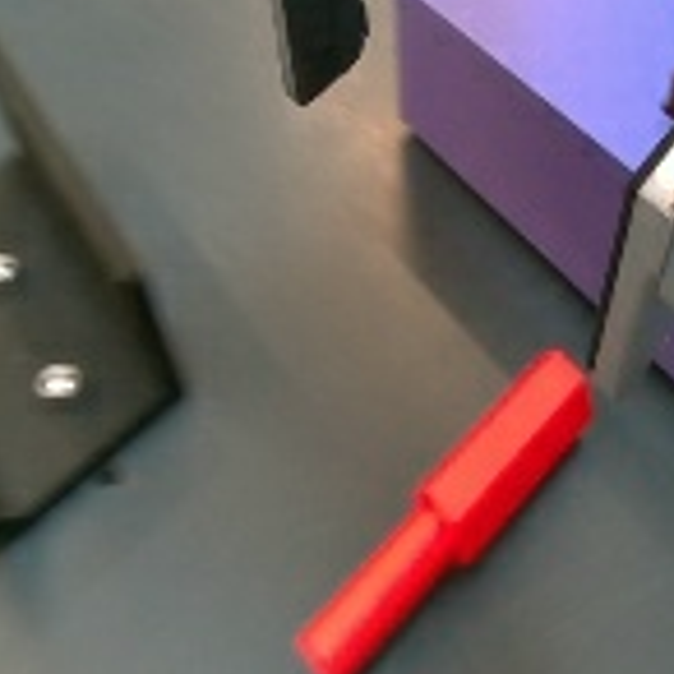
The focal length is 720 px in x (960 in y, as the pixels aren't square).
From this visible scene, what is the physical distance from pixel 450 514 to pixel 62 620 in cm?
11.4

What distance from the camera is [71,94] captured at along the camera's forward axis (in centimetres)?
32.8

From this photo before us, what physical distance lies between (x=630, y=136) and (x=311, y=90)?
95 millimetres

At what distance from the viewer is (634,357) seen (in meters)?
0.12

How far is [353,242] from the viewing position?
271 mm

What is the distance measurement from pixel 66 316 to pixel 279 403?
79mm

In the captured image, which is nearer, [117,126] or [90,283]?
[90,283]

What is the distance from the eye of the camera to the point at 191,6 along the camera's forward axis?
1.148 feet

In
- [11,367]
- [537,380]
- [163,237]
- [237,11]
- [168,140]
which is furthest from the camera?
[237,11]

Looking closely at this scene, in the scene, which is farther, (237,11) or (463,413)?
(237,11)

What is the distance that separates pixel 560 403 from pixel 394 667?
7.4 cm

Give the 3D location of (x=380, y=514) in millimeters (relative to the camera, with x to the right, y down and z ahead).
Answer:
(14, 41, 219)

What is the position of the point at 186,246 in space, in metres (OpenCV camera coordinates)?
(-0.055, -0.025, 0.279)

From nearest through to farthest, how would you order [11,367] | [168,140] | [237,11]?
[11,367]
[168,140]
[237,11]

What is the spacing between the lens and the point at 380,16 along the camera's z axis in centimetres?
33.4

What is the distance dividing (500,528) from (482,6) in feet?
0.43

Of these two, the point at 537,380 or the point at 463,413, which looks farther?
the point at 463,413

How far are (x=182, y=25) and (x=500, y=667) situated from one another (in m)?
0.26

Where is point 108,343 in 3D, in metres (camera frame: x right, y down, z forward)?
(-0.076, 0.002, 0.252)

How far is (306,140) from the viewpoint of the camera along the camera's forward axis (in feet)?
0.98

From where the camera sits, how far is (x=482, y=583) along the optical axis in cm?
20.5

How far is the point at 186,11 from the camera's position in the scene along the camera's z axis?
34.9 centimetres

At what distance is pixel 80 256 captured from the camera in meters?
0.27
